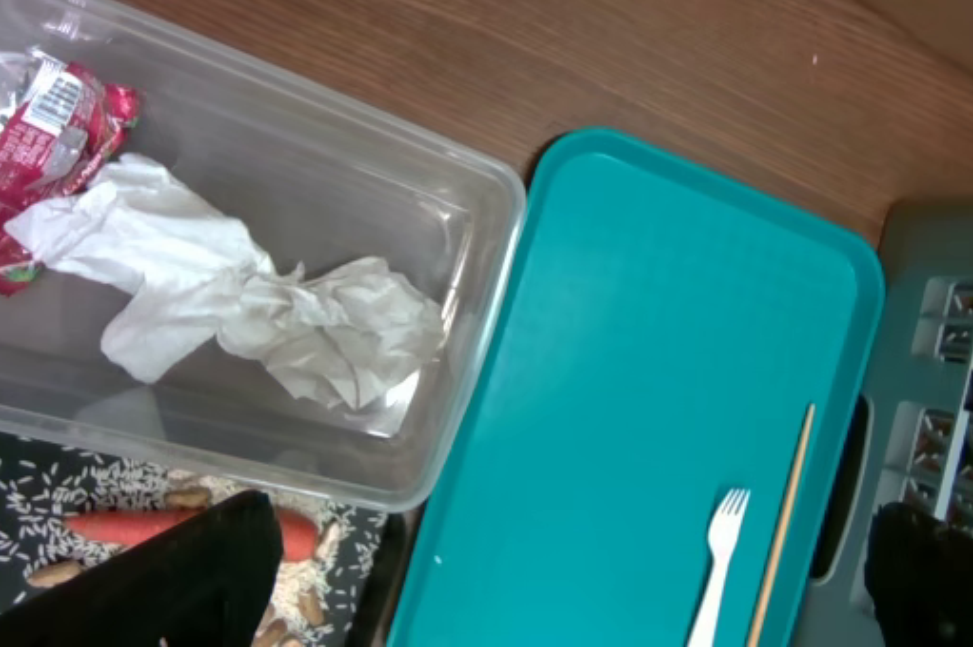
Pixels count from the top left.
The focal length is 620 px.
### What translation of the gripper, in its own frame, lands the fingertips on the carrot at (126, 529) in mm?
255 millimeters to the left, then 195 millimeters down, then 185 millimeters forward

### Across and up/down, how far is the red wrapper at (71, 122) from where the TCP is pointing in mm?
246 millimeters to the left, then 21 millimeters up

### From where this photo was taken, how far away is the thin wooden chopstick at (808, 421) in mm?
496 millimeters

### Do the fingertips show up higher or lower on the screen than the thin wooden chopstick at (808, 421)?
lower

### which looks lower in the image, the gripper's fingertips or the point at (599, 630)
the point at (599, 630)

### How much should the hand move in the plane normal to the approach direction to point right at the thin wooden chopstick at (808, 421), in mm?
186 millimeters to the right, then 229 millimeters down

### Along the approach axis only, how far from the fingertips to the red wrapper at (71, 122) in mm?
236 millimeters

